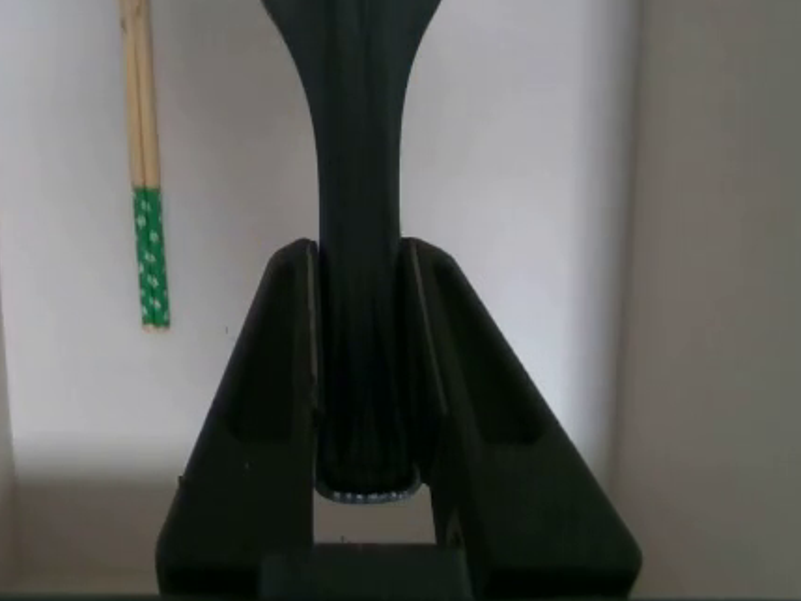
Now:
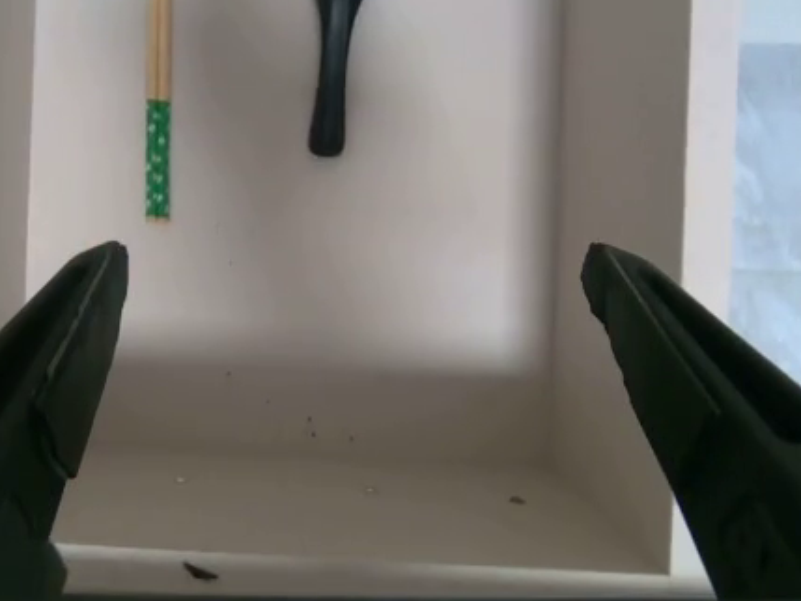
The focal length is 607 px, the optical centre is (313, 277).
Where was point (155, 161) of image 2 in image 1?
[149, 260]
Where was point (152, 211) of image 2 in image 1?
[149, 320]
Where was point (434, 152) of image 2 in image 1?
[479, 233]
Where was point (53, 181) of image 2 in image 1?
[28, 289]
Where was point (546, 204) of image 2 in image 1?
[612, 292]
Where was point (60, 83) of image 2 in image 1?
[25, 171]
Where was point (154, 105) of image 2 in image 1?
[141, 194]
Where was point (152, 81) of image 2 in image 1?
[136, 165]
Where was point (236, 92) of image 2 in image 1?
[239, 171]
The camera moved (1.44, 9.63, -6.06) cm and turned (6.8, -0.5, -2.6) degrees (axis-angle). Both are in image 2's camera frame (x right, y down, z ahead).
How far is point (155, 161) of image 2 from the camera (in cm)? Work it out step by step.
Same point in image 1: (149, 260)
Lens distortion: small
With the camera's turn undone = (149, 260) rotated by (-6.8, 0.5, 2.6) degrees = (153, 325)
Parallax in y = 325 - 161 = 164 px
Pixels from centre = 325 - 277 = 48 px
Depth = (focal length × move down - pixels from centre × move ahead) / parallax = (607 × 9.63 - 48 × (-6.06)) / 164 = (5845.41 - (-290.88)) / 164 = 6136.29 / 164 = 37.4 cm
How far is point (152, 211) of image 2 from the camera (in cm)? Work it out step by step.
Same point in image 1: (149, 320)
Lens distortion: small
With the camera's turn undone = (149, 320) rotated by (-6.8, 0.5, 2.6) degrees = (149, 386)
Parallax in y = 386 - 211 = 175 px
Pixels from centre = 386 - 277 = 109 px
Depth = (focal length × move down - pixels from centre × move ahead) / parallax = (607 × 9.63 - 109 × (-6.06)) / 175 = (5845.41 - (-660.54)) / 175 = 6505.95 / 175 = 37.2 cm
